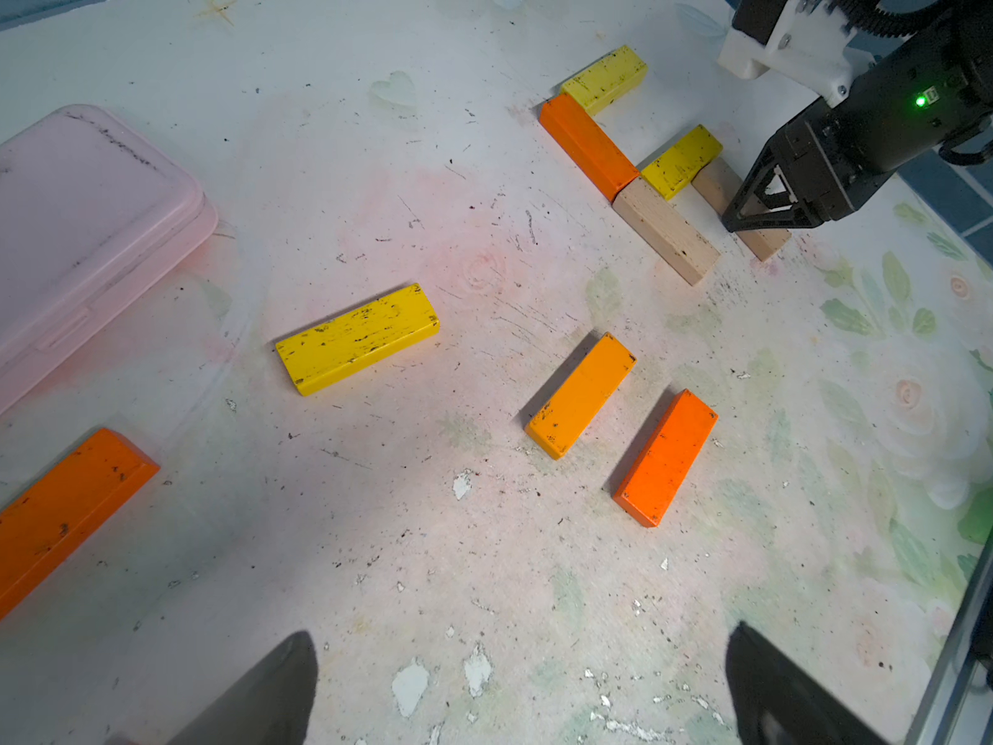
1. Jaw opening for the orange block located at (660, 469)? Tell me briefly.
Something like 1.2 in.
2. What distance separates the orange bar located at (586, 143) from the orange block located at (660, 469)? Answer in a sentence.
It comes to 9.2 in.
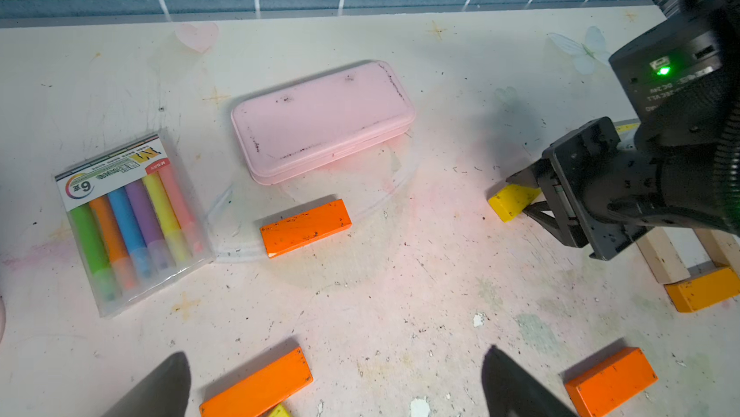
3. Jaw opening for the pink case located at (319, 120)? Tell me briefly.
Something like 3.5 in.
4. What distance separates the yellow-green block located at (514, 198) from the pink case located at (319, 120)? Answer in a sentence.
It comes to 9.0 in.
